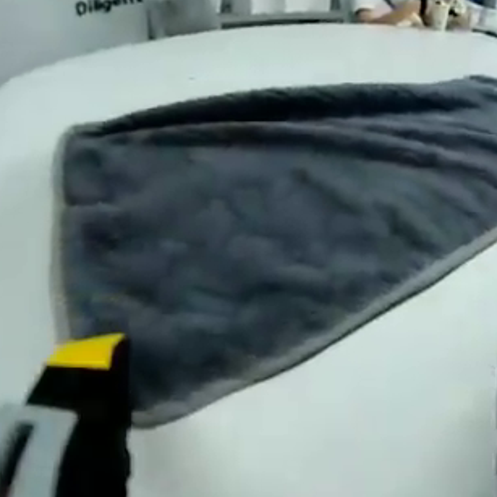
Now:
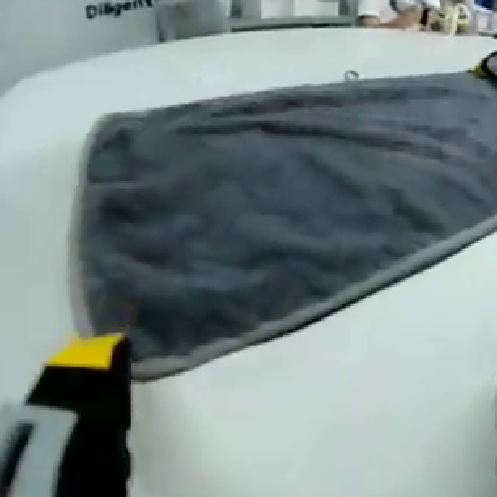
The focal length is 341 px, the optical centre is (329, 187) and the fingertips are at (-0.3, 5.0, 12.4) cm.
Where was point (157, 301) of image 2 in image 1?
[151, 345]
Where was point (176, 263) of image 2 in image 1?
[167, 296]
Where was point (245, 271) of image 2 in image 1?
[239, 305]
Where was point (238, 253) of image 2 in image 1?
[231, 282]
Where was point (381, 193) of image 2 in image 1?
[376, 211]
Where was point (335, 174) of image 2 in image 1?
[329, 191]
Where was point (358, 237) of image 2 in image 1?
[354, 260]
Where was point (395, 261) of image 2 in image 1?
[392, 286]
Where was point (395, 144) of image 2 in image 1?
[390, 152]
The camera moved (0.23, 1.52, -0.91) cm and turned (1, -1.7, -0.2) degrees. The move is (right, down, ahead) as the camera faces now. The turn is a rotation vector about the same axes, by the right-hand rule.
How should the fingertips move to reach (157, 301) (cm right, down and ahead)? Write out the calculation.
Match in image 1: (151, 345)
Lens distortion: too large to triangulate
Estimated depth ≈ 13.5 cm
Right of the camera ≈ -7.8 cm
Down from the camera ≈ 5.2 cm
From the fingertips = (right, down, depth) - fingertips = (-7.8, 5.2, 13.5) - (-0.3, 5.0, 12.4) = (-7.5, 0.2, 1.1) cm
Would closing now pinch that exact spot? no
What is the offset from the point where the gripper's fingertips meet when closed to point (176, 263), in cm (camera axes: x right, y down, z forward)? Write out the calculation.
Match in image 1: (167, 296)
Lens distortion: too large to triangulate
Estimated depth ≈ 15.8 cm
Right of the camera ≈ -7.8 cm
Down from the camera ≈ 3.9 cm
From the fingertips = (right, down, depth) - fingertips = (-7.8, 3.9, 15.8) - (-0.3, 5.0, 12.4) = (-7.5, -1.1, 3.4) cm
Would closing now pinch that exact spot? no
